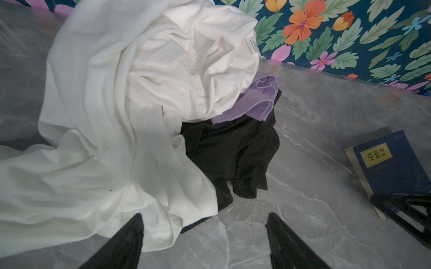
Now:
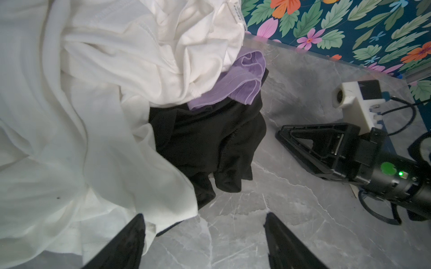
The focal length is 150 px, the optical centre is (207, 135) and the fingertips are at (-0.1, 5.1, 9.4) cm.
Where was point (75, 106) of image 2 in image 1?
[131, 121]
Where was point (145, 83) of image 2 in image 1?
[179, 103]
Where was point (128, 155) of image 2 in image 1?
[167, 158]
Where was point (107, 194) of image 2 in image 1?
[148, 188]
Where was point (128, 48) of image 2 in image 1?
[170, 79]
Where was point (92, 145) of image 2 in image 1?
[139, 150]
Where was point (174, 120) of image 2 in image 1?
[201, 132]
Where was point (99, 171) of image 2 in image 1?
[143, 170]
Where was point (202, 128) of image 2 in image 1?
[223, 140]
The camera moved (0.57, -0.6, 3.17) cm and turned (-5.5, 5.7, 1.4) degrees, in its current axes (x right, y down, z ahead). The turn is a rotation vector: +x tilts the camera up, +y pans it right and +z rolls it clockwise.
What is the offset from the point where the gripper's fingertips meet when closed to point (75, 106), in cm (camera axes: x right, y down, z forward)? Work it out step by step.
Match in image 1: (131, 121)
Lens distortion: small
With the camera's turn undone = (131, 121) rotated by (5.5, -5.7, -1.4) degrees = (109, 107)
Shift in x = 109 - 75 = 34 px
Pixels from centre = 109 - 207 = -98 px
Depth = (focal length * move right - pixels from centre * move ahead) / shift = (150 * 0.57 - (-98) * 3.17) / 34 = (85.5 - (-310.66)) / 34 = 396.16 / 34 = 11.7 cm
Right of the camera = (x - centre x) * depth / focal length = (75 - 207) * 11.7 / 150 = -10.3 cm
Down from the camera = (y - centre y) * depth / focal length = (106 - 135) * 11.7 / 150 = -2.3 cm
From the fingertips = (right, down, depth) - fingertips = (-10.3, -2.3, 11.7) - (-0.1, 5.1, 9.4) = (-10.2, -7.4, 2.3) cm
Would the fingertips close on that exact spot? no
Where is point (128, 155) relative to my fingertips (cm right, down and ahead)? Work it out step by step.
Match in image 1: (167, 158)
Lens distortion: small
With the camera's turn undone = (167, 158) rotated by (5.5, -5.7, -1.4) degrees = (151, 145)
Shift in x = 151 - 128 = 23 px
Pixels from centre = 151 - 207 = -56 px
Depth = (focal length * move right - pixels from centre * move ahead) / shift = (150 * 0.57 - (-56) * 3.17) / 23 = (85.5 - (-177.52)) / 23 = 263.02 / 23 = 11.4 cm
Right of the camera = (x - centre x) * depth / focal length = (128 - 207) * 11.4 / 150 = -6.0 cm
Down from the camera = (y - centre y) * depth / focal length = (155 - 135) * 11.4 / 150 = 1.5 cm
From the fingertips = (right, down, depth) - fingertips = (-6.0, 1.5, 11.4) - (-0.1, 5.1, 9.4) = (-5.9, -3.6, 2.0) cm
Would the fingertips close on that exact spot? no
